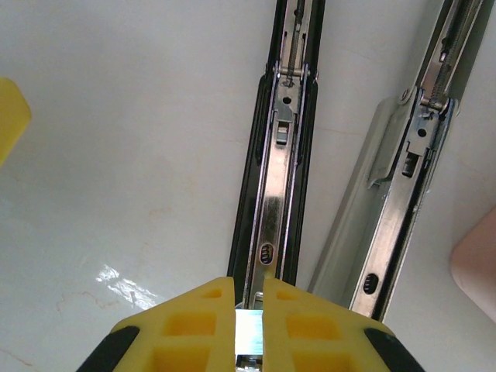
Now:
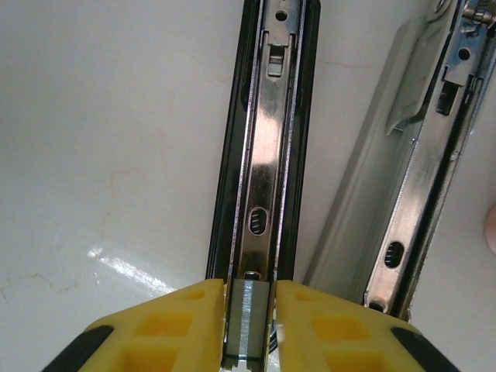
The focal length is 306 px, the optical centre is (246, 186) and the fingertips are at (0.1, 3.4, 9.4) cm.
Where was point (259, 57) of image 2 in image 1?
[270, 128]
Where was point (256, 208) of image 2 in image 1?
[266, 243]
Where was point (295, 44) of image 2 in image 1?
[297, 120]
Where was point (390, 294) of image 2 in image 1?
[368, 315]
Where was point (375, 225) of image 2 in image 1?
[356, 262]
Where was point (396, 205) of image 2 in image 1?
[371, 245]
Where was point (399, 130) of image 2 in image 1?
[377, 184]
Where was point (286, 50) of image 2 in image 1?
[290, 125]
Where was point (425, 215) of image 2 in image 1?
[394, 253]
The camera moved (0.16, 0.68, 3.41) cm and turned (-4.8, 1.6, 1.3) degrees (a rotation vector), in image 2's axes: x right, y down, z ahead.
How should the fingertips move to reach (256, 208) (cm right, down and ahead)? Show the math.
In image 1: (266, 243)
Lens distortion: small
Corrected for the turn = (266, 243) rotated by (4.8, -1.6, -1.3) degrees = (258, 216)
Parallax in y = 216 − 208 = 8 px, too small to triangulate
Depth by eye ≈ 10.0 cm
Right of the camera = (x − centre x) × depth / focal length = (256 − 246) × 10.0 / 306 = 0.3 cm
Down from the camera = (y − centre y) × depth / focal length = (208 − 186) × 10.0 / 306 = 0.7 cm
From the fingertips = (right, down, depth) − fingertips = (0.3, 0.7, 10.0) − (0.1, 3.4, 9.4) = (0.2, -2.7, 0.6) cm
Is that point where the fingertips would close? no
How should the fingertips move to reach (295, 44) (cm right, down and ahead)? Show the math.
In image 1: (297, 120)
Lens distortion: small
Corrected for the turn = (297, 120) rotated by (4.8, -1.6, -1.3) degrees = (287, 92)
Parallax in y = 92 − 44 = 48 px
Pixels from centre = 92 − 186 = -94 px
Depth = (focal length × move down − pixels from centre × move ahead) / parallax = (306 × 0.68 − (-94) × 3.41) / 48 = (208.08 − (-320.54)) / 48 = 528.62 / 48 = 11.0 cm
Right of the camera = (x − centre x) × depth / focal length = (295 − 246) × 11.0 / 306 = 1.8 cm
Down from the camera = (y − centre y) × depth / focal length = (44 − 186) × 11.0 / 306 = -5.1 cm
From the fingertips = (right, down, depth) − fingertips = (1.8, -5.1, 11.0) − (0.1, 3.4, 9.4) = (1.7, -8.5, 1.6) cm
Is that point where the fingertips would close? no
